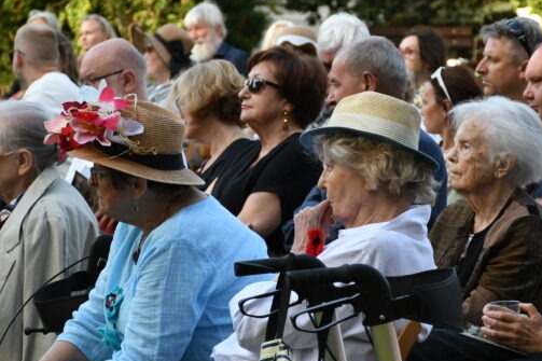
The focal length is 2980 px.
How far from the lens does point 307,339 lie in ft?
25.3

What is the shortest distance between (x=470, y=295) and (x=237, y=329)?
5.14ft

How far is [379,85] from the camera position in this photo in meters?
12.3

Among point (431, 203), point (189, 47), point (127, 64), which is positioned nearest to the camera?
point (431, 203)

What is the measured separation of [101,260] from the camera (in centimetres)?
984

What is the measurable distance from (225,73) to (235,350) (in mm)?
4599

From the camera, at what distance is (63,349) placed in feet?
30.6

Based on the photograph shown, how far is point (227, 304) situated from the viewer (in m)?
8.79

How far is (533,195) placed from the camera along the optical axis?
40.8ft

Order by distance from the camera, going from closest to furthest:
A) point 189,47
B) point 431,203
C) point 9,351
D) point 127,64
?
point 431,203 < point 9,351 < point 127,64 < point 189,47

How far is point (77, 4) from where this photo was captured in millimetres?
34972

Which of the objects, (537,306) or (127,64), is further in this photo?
(127,64)

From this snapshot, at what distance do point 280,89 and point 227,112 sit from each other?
86cm

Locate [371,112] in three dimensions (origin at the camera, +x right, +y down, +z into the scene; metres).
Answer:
(0.28, -0.19, 8.35)

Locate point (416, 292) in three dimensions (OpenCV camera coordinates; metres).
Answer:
(0.33, 0.26, 6.79)

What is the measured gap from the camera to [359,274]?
6582 millimetres

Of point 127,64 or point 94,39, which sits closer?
point 127,64

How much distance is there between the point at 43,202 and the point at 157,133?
144 centimetres

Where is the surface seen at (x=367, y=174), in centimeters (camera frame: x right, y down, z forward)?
(27, -2, 826)

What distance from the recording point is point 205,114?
12.9 m

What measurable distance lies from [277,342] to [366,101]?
5.43 feet

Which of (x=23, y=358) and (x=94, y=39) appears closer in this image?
(x=23, y=358)

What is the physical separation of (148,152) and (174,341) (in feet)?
2.26
